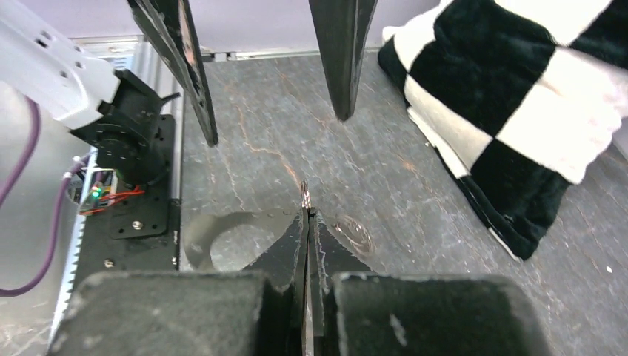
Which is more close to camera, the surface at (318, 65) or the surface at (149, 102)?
the surface at (149, 102)

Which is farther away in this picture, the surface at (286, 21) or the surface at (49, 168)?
the surface at (286, 21)

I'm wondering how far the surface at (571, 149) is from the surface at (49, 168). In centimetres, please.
68.7 cm

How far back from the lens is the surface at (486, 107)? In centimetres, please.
40.4 cm

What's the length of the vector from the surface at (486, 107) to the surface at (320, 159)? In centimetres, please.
23.1 cm

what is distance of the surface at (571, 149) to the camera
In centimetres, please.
38.9 cm

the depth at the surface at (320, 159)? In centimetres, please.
48.2 cm

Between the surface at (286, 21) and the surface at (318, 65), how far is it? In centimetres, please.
11.5 cm

